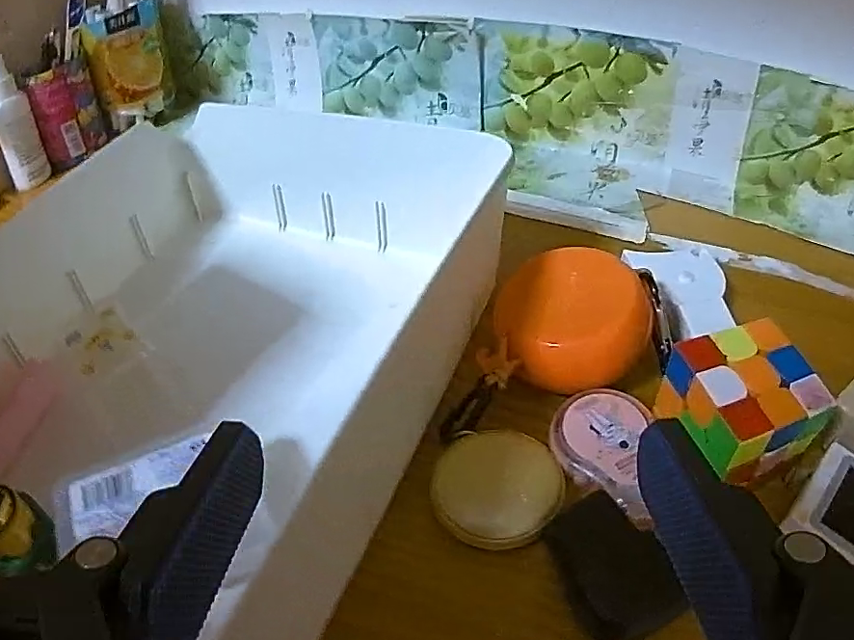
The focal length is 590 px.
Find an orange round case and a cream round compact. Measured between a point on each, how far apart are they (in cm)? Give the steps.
Orange round case: pixel (570, 322), depth ≈ 26.8 cm
Cream round compact: pixel (497, 491), depth ≈ 22.9 cm
Gap in the image plane ≈ 7.4 cm
Depth gap = 26.8 − 22.9 = 3.9 cm
Distance = √(gap in the image plane² + depth gap²) = √(7.4² + 3.9²) = 8.4 cm
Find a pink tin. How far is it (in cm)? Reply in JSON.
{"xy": [603, 433], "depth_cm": 24.8}
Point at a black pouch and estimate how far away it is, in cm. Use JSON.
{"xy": [623, 563], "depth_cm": 19.4}
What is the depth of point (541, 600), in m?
0.207
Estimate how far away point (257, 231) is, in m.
0.399
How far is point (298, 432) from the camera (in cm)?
26.9
